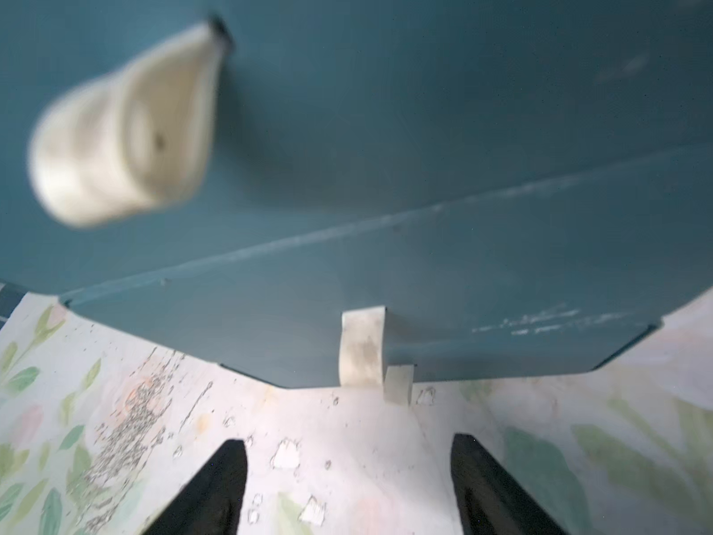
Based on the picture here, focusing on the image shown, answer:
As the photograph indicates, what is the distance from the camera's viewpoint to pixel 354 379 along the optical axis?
82mm

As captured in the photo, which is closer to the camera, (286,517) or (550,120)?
(550,120)

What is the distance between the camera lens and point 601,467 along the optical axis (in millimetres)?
147

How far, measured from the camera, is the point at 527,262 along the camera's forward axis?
7.3 cm

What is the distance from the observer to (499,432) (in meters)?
0.165

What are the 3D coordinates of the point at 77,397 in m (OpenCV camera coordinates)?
(-0.279, 0.122, 0.279)

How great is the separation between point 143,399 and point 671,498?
347mm

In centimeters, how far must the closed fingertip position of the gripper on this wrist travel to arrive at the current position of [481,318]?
6.0

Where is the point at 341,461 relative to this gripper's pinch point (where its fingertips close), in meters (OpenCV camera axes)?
(-0.005, 0.058, 0.088)

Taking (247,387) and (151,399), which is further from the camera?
(151,399)

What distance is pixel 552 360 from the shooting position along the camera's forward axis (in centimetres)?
14.3

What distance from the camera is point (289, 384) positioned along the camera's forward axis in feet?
0.637

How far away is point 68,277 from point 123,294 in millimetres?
14

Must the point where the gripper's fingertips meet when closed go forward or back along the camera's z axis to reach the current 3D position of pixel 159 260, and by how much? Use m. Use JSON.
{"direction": "back", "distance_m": 0.022}

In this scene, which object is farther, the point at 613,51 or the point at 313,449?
the point at 313,449

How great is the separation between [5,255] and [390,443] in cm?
18.3

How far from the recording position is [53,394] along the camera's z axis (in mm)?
293

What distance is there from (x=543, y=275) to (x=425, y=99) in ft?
0.187

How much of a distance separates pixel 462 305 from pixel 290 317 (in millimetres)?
54

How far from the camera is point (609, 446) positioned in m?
0.150

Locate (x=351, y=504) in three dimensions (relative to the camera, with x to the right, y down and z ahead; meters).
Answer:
(-0.003, 0.127, 0.169)

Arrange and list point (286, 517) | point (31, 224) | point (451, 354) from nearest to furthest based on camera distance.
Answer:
point (31, 224) < point (451, 354) < point (286, 517)

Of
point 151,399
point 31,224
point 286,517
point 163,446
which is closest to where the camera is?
point 31,224

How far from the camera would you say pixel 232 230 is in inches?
2.47

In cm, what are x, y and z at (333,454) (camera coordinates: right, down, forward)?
(-1.5, 10.9, 18.5)

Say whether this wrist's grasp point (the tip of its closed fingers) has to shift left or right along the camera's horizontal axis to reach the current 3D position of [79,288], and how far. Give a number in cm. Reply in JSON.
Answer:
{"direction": "left", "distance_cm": 7.7}

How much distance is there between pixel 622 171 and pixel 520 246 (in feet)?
0.067
